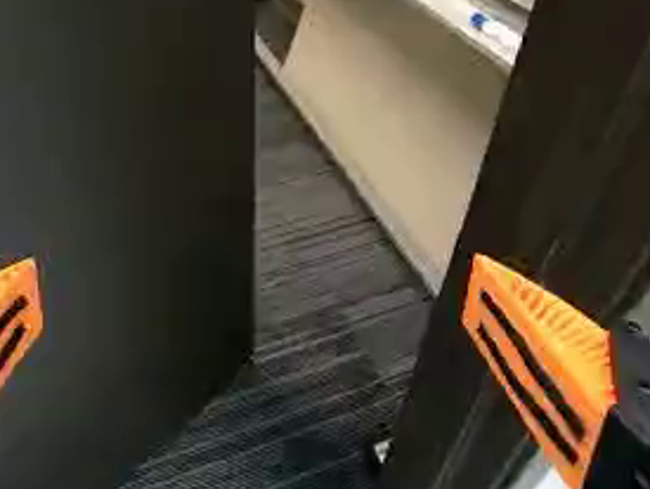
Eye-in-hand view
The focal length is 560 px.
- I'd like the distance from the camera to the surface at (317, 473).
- 42.7 inches
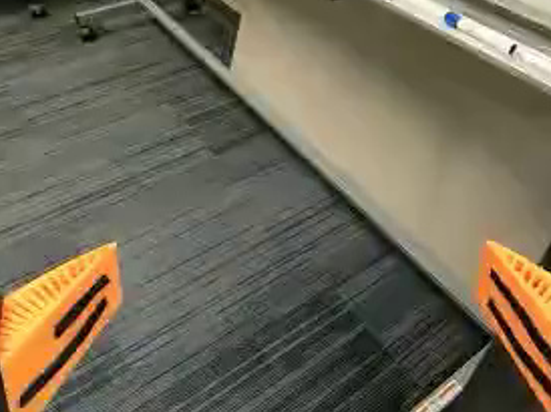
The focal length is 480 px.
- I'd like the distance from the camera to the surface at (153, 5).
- 76.3 inches
